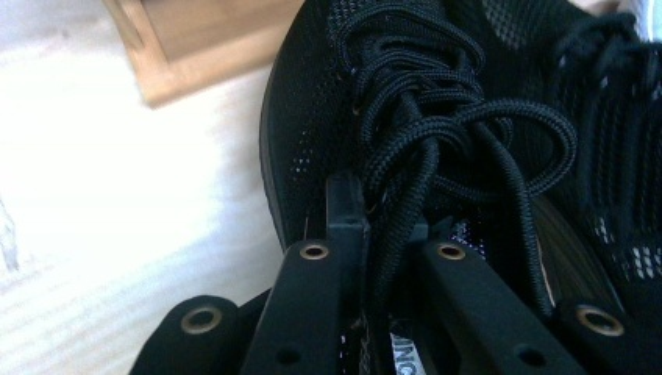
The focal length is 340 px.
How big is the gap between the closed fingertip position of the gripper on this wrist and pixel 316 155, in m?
0.029

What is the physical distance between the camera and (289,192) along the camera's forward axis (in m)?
0.133

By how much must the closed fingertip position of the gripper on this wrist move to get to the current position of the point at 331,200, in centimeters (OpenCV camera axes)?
(-1.0, -0.3, -2.4)

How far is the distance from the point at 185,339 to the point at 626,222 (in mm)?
173

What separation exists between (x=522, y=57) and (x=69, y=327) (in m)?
0.265

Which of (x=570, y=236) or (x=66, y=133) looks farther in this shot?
(x=66, y=133)

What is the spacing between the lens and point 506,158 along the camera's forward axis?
3.51 inches

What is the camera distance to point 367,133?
102mm

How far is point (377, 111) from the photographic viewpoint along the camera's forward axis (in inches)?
4.10

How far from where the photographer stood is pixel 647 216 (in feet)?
0.447

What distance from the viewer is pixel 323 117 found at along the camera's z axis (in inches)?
5.08

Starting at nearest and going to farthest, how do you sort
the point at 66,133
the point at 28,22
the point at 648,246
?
the point at 648,246 < the point at 66,133 < the point at 28,22

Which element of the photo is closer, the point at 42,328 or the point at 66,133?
the point at 42,328

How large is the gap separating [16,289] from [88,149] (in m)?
0.081

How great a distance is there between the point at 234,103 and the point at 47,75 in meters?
0.118

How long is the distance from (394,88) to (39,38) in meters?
0.245

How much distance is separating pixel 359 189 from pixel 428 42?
3.18 inches

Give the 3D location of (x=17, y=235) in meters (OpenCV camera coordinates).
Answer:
(-0.167, 0.026, 0.180)

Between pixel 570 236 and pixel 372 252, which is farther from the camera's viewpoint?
pixel 570 236

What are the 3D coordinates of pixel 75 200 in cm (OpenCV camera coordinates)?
(-14.2, 0.8, 18.8)

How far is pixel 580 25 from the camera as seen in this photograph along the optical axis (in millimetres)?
155

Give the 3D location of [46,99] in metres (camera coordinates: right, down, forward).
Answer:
(-0.174, -0.054, 0.205)

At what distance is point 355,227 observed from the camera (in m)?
0.079

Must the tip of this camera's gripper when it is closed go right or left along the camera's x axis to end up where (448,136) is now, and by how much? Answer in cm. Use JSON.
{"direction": "right", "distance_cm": 2.2}

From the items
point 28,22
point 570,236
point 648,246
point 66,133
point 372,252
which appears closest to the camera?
point 372,252

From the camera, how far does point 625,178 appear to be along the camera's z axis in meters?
0.140

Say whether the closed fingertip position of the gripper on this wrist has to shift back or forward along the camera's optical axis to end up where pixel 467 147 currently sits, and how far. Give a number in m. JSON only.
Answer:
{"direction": "back", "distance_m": 0.018}
